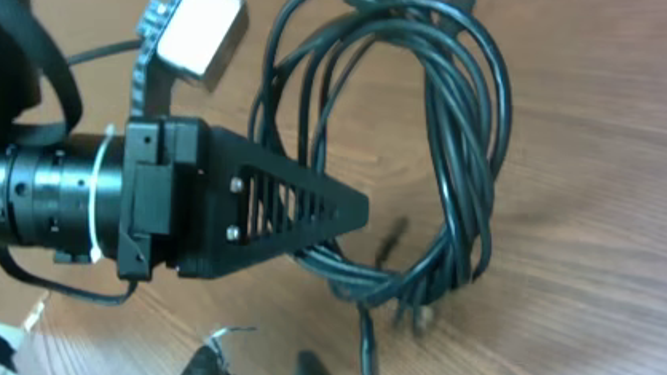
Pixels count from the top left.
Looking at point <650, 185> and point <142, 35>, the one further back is point <650, 185>.
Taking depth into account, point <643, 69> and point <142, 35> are 16 in apart.
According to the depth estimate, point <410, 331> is 19 in from the camera.
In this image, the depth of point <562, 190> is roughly 18 in.
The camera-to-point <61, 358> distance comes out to 30 in.
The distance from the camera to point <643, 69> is 18 in.
